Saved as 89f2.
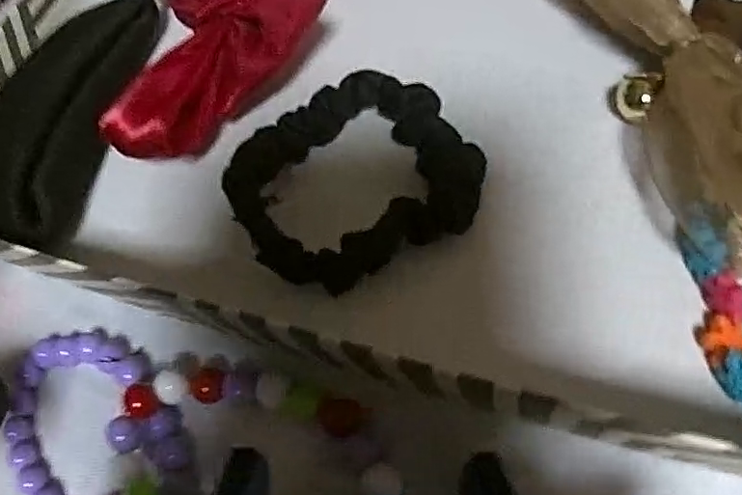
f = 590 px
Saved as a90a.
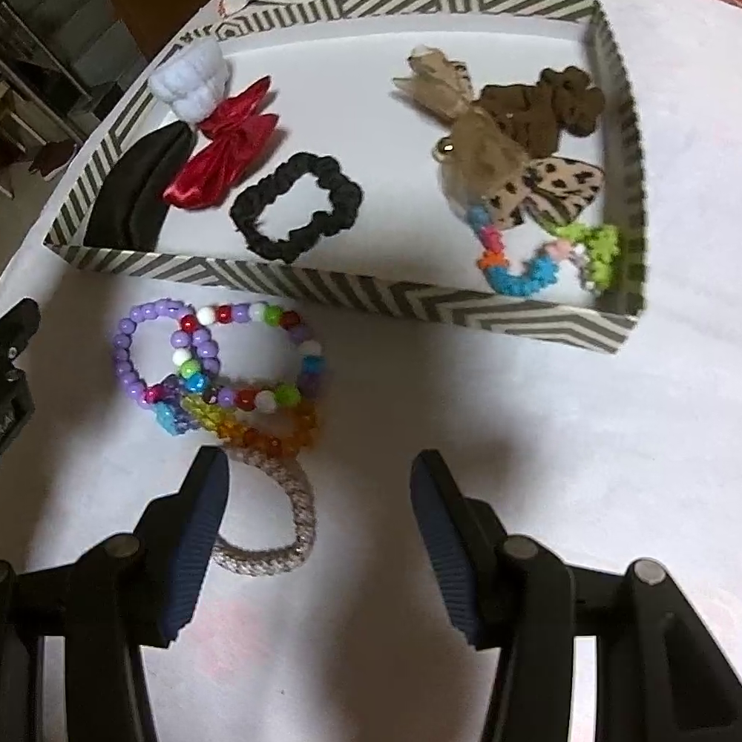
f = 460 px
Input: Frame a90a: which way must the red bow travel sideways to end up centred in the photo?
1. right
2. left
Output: 1
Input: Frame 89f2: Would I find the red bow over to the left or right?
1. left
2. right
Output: 1
